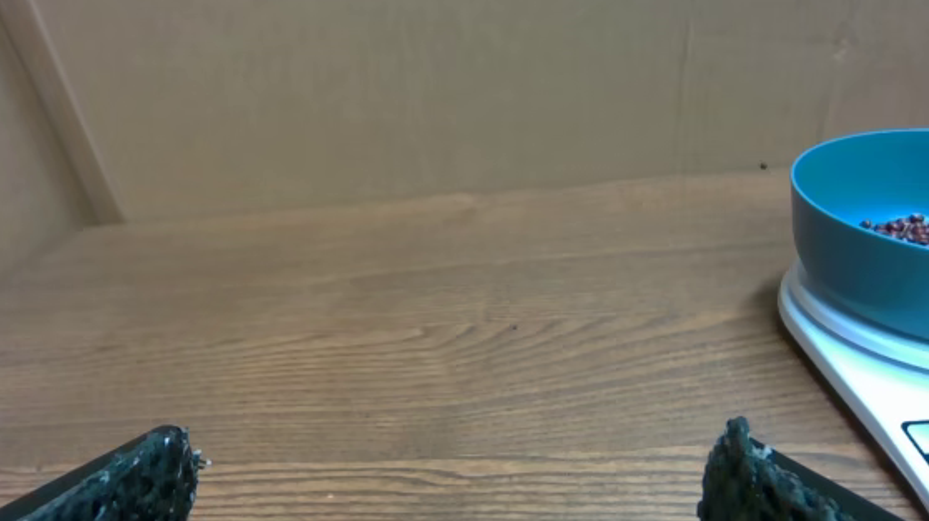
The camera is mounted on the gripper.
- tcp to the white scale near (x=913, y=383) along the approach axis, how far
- Estimated 151 millimetres.
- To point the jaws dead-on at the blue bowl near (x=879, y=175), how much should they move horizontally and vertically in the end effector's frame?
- Shift 284 millimetres to the right and 32 millimetres down.
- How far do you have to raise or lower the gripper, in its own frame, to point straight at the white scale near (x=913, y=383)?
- Shift 104 millimetres down.
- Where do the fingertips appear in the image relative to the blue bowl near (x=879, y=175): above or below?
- The fingertips appear below the blue bowl near (x=879, y=175) in the image.
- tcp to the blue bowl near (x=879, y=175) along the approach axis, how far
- Estimated 280 millimetres.
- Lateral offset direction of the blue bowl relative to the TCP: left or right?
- Right, I think.
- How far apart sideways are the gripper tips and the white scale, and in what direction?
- 236 millimetres to the right, approximately.
